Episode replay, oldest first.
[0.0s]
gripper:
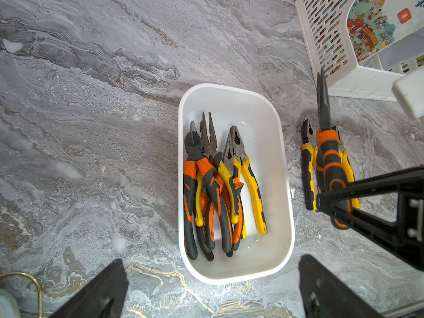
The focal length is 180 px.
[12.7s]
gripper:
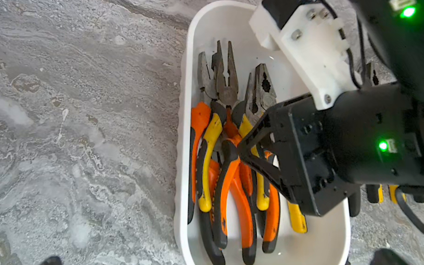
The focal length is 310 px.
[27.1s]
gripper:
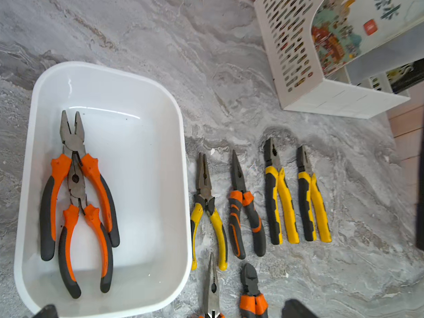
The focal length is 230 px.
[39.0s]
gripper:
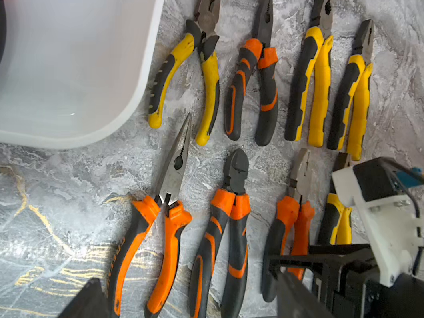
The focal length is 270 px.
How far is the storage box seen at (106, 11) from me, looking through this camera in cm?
19.8

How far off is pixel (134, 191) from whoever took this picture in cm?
22.9

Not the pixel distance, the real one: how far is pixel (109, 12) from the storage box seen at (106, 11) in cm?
0.2

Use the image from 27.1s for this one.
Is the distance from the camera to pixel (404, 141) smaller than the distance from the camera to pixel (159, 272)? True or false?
false

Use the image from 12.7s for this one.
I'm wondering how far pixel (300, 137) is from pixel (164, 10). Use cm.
22.6

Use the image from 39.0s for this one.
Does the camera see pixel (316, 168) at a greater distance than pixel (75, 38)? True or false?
true

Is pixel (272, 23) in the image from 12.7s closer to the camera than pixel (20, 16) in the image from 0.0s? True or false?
true

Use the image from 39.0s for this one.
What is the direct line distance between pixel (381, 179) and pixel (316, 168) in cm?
12.0

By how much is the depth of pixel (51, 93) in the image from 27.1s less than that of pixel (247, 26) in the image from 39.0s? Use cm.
4.2

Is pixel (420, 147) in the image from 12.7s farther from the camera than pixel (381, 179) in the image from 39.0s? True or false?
false

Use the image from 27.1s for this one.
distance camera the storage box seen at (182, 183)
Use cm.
26.2

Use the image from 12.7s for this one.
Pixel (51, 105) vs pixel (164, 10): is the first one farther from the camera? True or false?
false

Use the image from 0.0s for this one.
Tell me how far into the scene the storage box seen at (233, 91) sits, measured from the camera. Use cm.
26.9

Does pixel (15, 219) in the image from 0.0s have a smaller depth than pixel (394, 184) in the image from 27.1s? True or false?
true

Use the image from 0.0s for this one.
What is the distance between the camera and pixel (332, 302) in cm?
6.7

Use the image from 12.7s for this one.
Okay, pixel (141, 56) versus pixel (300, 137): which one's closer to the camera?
pixel (300, 137)

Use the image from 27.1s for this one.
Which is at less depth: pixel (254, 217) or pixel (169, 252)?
pixel (169, 252)

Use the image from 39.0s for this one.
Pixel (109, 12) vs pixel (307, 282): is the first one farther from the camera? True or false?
false

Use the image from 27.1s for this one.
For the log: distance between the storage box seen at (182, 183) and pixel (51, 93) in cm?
17.2

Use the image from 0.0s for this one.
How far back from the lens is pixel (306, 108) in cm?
40.2

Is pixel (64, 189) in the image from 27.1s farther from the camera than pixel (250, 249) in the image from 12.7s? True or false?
false

